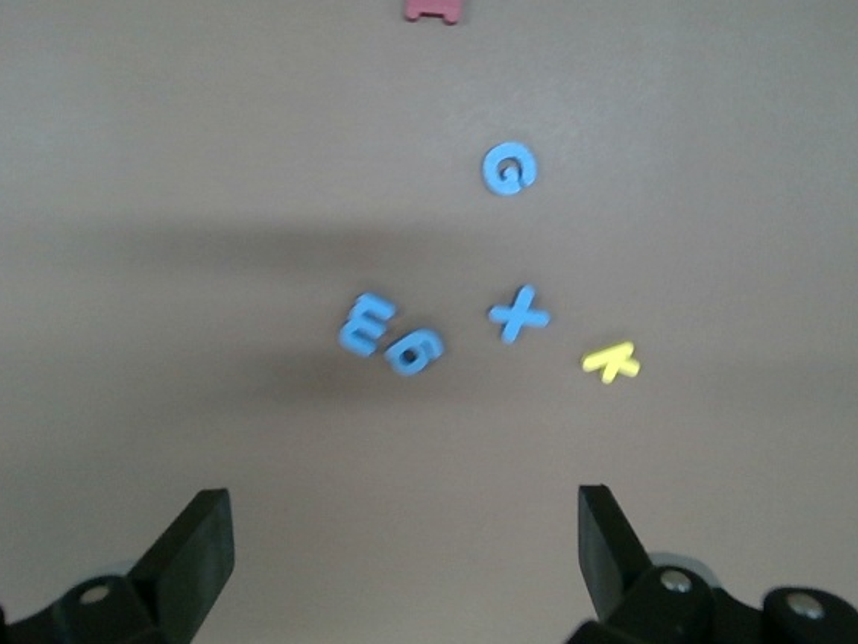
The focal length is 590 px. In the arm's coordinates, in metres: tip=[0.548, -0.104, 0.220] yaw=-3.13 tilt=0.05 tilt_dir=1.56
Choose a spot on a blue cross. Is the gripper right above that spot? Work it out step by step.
Blue cross: at (514, 316)
Going straight down, the gripper lands at: (425, 317)
Gap right in the image ≈ 0.056 m
Gap up in the image ≈ 0.001 m
Image right, in the arm's axes = (cos(yaw), sin(yaw)) = (cos(-3.13), sin(-3.13)) = (-1.000, -0.012)
Image up, in the arm's axes = (-sin(yaw), cos(yaw)) = (0.012, -1.000)
Move = gap right · image right + gap up · image up = 0.056 · (-1.000, -0.012) + 0.001 · (0.012, -1.000) = (-0.056, -0.002) m
Target = tip + move = (0.548, -0.104) + (-0.056, -0.002) = (0.492, -0.106) m
Distance to move = √((-0.056)² + (-0.002)²) = 0.056 m
Lined up (within 0.02 m)? 0.056 ≥ 0.02, so no
